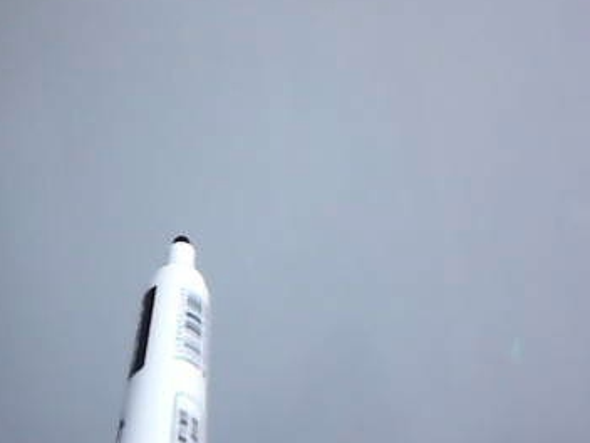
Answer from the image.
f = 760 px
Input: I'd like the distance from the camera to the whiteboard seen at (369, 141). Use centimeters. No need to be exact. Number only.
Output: 32
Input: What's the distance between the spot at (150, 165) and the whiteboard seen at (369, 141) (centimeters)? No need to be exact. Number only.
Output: 14
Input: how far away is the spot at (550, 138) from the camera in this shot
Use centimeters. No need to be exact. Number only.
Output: 28
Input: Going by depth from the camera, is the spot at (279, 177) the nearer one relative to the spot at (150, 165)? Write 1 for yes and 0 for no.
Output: 1
